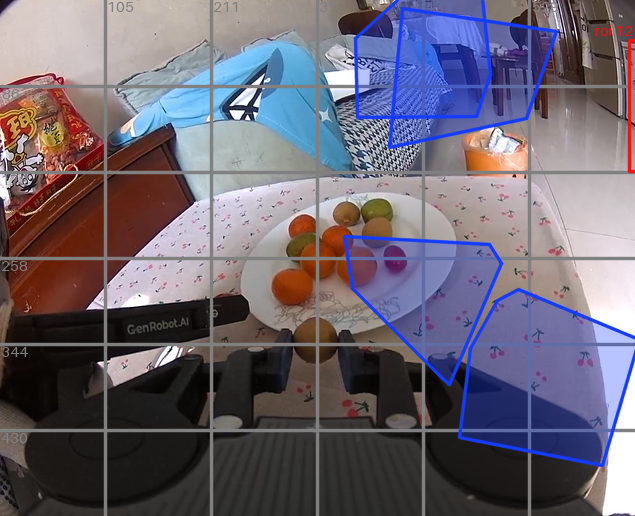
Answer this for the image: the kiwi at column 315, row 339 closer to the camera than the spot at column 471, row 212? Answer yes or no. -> Yes.
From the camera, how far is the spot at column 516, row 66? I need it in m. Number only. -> 1.263
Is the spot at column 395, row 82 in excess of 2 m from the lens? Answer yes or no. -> No.
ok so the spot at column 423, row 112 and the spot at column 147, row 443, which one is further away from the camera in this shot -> spot at column 423, row 112
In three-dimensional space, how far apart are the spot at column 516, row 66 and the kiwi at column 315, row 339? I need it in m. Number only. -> 2.221
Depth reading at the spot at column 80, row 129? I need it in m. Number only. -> 0.442
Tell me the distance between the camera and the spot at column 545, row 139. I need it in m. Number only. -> 1.109
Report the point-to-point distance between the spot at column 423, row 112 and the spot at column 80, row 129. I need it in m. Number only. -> 1.104
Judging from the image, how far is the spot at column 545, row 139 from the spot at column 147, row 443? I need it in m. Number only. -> 1.812
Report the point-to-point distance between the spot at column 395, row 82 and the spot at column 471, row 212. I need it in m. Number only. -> 0.941
